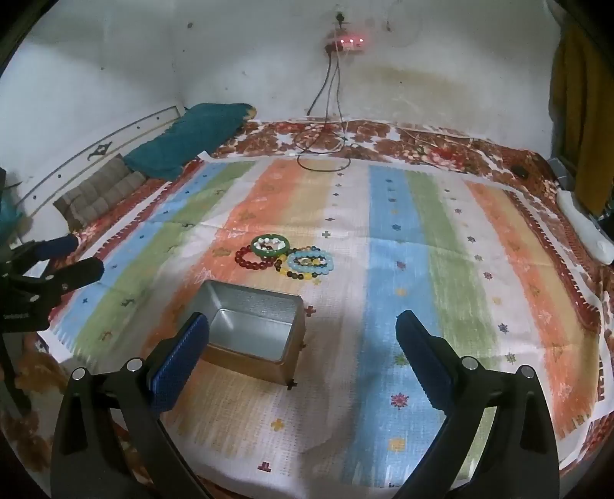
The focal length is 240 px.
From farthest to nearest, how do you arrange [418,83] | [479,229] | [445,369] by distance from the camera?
[418,83] > [479,229] > [445,369]

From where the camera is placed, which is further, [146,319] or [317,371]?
[146,319]

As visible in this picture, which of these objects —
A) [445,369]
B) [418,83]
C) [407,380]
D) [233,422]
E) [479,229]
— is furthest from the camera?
[418,83]

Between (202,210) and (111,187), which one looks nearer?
(202,210)

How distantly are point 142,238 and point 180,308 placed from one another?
293 millimetres

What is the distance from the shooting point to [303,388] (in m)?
0.245

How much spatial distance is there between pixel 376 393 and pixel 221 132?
42.70 inches

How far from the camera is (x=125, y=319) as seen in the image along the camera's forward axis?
305 mm

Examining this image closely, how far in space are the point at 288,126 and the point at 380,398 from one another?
3.540ft

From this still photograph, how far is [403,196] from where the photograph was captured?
56.3 centimetres

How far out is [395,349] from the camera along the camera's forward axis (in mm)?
275

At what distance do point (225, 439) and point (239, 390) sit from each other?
0.066 metres

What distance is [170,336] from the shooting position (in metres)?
0.291

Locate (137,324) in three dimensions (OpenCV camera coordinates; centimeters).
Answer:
(-27.7, 12.0, 30.0)

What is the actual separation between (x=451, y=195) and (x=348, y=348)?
545 millimetres

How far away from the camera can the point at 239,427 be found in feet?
0.658

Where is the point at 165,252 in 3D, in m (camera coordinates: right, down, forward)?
(-0.301, 0.003, 0.442)

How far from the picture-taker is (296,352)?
0.857 ft

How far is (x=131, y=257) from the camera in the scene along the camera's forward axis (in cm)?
43.3

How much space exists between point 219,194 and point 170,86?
1.016m

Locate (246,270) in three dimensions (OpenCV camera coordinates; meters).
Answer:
(-0.104, 0.034, 0.400)

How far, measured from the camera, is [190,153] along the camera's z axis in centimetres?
80.2

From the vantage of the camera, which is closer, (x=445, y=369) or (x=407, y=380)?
(x=445, y=369)
